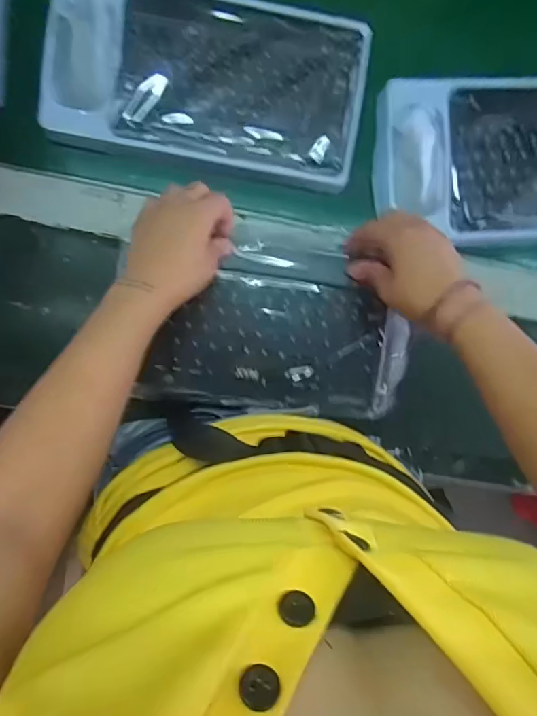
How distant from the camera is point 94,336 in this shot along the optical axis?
367 millimetres

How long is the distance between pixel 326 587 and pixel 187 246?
1.074 feet

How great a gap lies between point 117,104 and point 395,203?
31.0cm

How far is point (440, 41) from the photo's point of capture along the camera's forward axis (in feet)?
2.81

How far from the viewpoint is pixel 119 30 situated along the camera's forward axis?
565 millimetres

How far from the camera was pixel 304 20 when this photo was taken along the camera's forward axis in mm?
585

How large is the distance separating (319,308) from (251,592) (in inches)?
15.18

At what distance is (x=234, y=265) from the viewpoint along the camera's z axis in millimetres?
509

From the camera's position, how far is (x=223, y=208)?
1.557 feet

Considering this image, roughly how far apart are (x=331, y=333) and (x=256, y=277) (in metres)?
0.09

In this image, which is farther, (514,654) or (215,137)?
(215,137)

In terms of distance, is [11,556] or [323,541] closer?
[323,541]

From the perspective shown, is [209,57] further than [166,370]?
Yes

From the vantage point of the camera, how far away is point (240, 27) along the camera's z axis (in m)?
0.57

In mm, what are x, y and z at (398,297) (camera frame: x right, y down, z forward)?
(110, -50, 456)

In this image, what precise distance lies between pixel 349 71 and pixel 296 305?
27.4cm

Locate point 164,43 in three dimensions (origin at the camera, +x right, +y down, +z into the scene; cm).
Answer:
(-10.9, -32.3, 56.9)

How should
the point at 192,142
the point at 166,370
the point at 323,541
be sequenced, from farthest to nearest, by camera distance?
the point at 192,142 > the point at 166,370 > the point at 323,541

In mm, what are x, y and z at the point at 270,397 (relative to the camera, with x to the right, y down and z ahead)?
(1, 40, 518)

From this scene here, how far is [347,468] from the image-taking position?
304 mm

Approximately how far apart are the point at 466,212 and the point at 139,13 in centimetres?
40.2

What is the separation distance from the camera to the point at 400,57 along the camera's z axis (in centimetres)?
87.5

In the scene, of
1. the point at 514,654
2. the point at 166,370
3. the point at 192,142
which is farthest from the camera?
the point at 192,142
